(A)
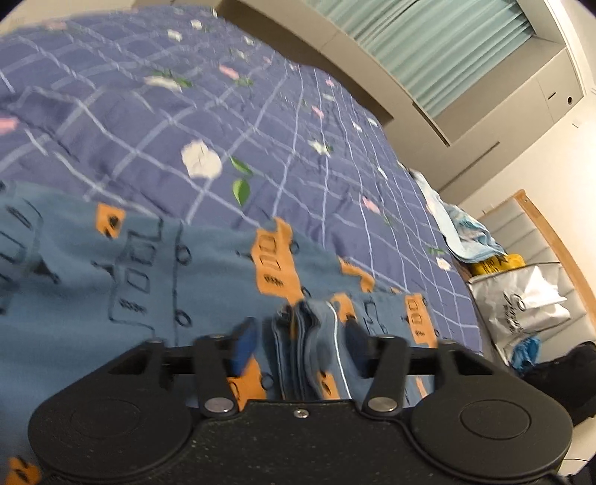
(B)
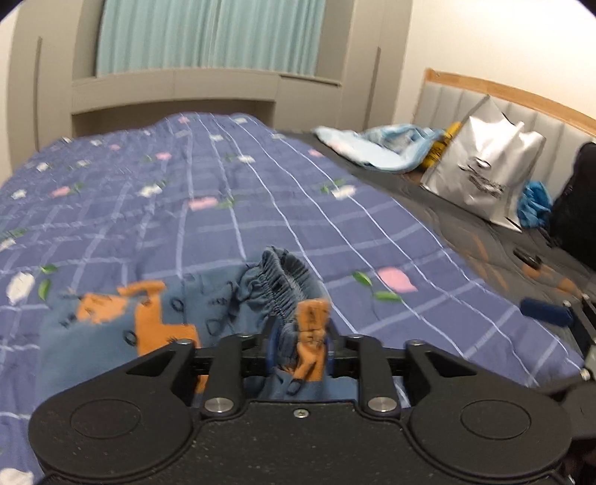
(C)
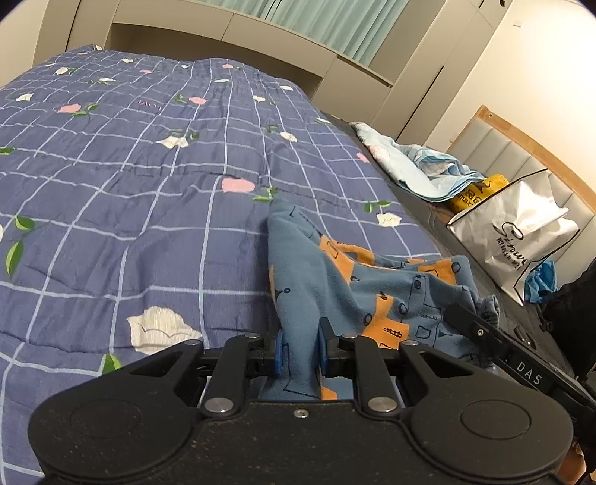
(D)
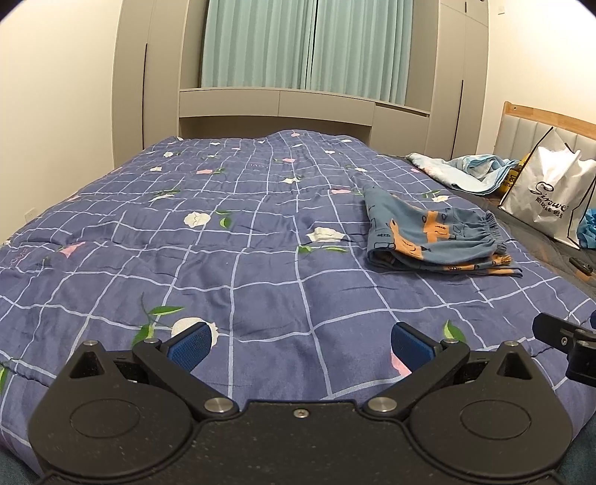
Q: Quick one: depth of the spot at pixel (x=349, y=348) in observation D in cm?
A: Somewhere near 18.9 cm.
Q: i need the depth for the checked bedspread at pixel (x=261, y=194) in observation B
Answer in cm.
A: 44.1 cm, roughly.
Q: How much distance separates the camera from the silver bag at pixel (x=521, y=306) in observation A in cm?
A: Depth: 66.9 cm.
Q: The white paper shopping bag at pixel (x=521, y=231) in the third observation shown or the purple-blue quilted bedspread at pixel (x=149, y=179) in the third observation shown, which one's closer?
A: Closer: the purple-blue quilted bedspread
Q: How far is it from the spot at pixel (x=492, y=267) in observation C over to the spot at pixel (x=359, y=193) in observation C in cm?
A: Roughly 46.3 cm in a straight line.
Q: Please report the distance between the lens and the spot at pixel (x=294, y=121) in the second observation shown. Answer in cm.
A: Estimated at 177.3 cm.
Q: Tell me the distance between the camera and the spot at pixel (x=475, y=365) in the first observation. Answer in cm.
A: Approximately 7.6 cm.
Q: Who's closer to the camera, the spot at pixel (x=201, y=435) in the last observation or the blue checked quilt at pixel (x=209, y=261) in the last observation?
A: The spot at pixel (x=201, y=435) in the last observation is closer.
